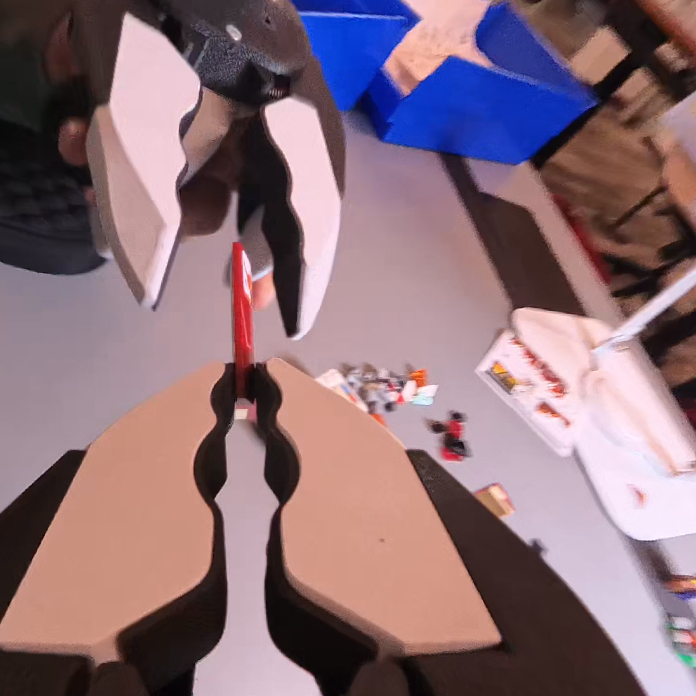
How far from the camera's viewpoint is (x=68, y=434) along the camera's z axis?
0.23 metres

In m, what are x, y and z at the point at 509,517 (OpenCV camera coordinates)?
(0.108, 0.119, 0.373)

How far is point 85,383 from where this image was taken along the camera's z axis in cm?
24.6

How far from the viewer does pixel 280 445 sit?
96 mm

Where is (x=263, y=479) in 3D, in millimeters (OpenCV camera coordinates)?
(-48, 73, 275)

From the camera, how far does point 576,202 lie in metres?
3.38

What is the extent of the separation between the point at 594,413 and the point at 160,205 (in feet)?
1.52

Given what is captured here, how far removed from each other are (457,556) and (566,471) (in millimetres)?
399

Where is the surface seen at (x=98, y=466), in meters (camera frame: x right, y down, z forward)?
(-0.045, 0.021, 0.083)

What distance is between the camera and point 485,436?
1.338 feet

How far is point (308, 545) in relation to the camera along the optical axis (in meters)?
0.07

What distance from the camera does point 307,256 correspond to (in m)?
0.17

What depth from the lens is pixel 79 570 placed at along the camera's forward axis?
63mm

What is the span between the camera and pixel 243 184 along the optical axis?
211 mm
